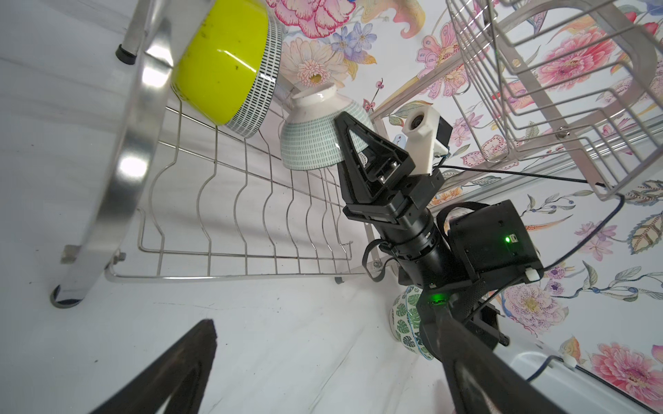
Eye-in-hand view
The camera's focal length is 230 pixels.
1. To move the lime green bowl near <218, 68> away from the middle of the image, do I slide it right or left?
Left
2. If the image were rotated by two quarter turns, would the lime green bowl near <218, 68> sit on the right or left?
Right
